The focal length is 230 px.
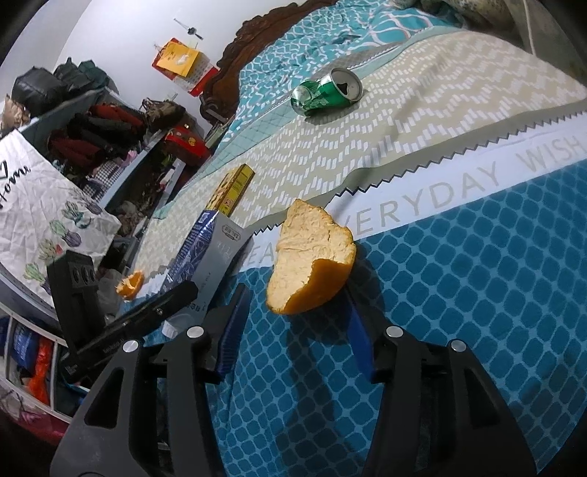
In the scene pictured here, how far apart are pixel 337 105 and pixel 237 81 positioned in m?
2.010

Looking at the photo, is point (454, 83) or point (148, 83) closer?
point (454, 83)

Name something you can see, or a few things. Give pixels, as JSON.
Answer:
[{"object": "curved orange peel", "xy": [312, 257]}]

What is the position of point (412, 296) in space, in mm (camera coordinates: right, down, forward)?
(58, 29, 97)

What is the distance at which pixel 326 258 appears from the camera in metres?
0.108

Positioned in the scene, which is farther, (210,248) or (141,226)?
(141,226)

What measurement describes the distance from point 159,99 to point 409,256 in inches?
101.90

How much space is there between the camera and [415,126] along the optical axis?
0.503ft

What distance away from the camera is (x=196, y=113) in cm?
192.8

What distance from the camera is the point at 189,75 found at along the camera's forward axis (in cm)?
162.3

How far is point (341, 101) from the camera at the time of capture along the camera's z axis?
0.249 meters

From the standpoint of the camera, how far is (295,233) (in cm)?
13.4

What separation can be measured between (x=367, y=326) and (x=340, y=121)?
24.7cm

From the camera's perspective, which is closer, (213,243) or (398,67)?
(213,243)

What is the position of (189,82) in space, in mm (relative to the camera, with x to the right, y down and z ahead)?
(-1020, -1515, 1674)

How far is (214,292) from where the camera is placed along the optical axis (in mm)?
199

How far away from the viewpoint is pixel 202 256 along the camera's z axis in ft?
0.617

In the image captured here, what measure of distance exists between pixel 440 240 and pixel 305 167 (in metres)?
0.169
